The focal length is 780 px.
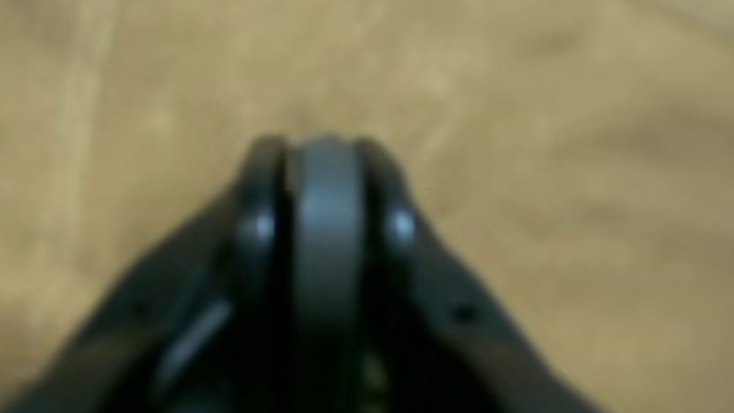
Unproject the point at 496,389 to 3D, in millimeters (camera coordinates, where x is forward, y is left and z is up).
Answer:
(75, -12, -18)

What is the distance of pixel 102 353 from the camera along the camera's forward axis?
7.8 cm

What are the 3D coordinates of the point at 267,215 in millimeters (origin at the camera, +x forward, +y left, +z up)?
(95, 12, -1)

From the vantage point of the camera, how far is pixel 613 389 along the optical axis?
6.42 inches

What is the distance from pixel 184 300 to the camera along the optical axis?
0.085 metres

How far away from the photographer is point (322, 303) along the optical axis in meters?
0.094

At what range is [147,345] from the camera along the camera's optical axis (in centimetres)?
7.8

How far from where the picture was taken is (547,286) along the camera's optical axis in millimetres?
159

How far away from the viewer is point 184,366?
0.081 meters

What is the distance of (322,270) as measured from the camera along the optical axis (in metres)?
0.094

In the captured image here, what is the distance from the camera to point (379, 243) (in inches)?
3.80
